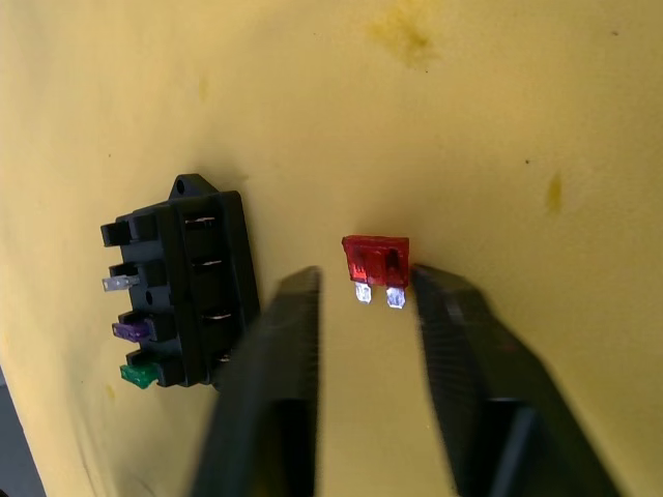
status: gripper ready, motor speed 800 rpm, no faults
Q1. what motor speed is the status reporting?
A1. The reported motor speed is 800 rpm.

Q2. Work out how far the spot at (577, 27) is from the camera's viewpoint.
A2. 7.2 centimeters.

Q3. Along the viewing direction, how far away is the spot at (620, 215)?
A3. 7.5 centimeters.

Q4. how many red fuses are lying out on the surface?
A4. There is one red fuse on the surface.

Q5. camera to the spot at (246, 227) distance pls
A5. 14.3 centimeters.

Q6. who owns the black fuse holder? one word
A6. Unknown

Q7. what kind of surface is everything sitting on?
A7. It's a yellowish, lightly stained flat surface.

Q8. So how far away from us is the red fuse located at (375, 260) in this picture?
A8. 10.2 centimeters.

